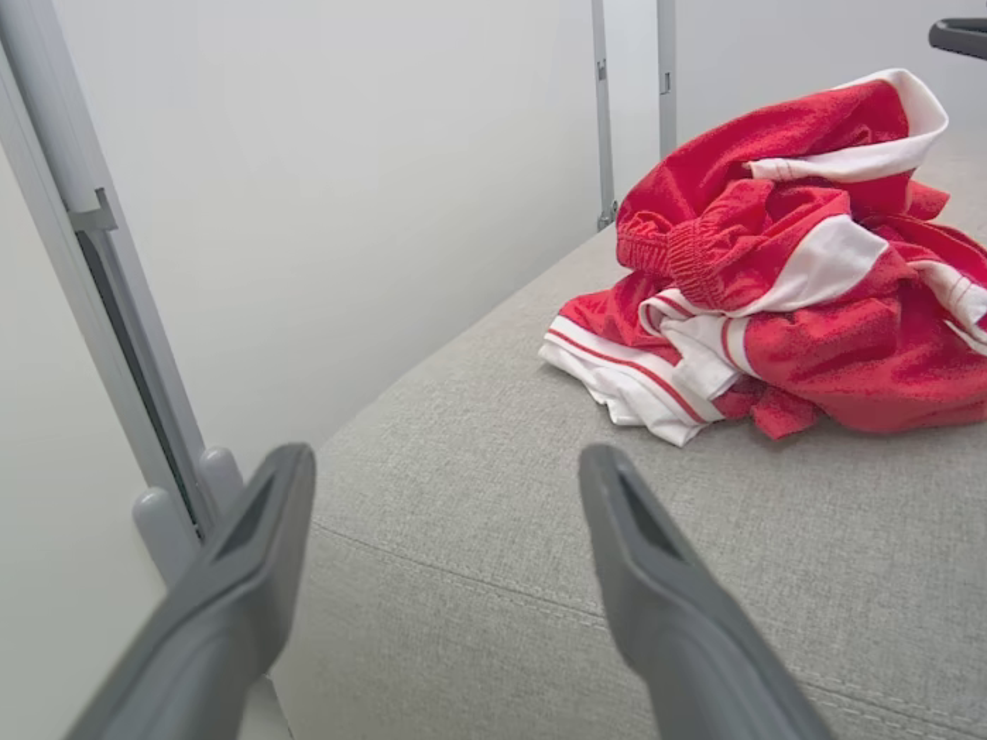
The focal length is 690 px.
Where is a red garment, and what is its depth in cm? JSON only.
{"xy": [785, 314], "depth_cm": 31.3}
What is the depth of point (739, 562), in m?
0.287
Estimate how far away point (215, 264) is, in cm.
66.8
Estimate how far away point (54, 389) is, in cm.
55.6
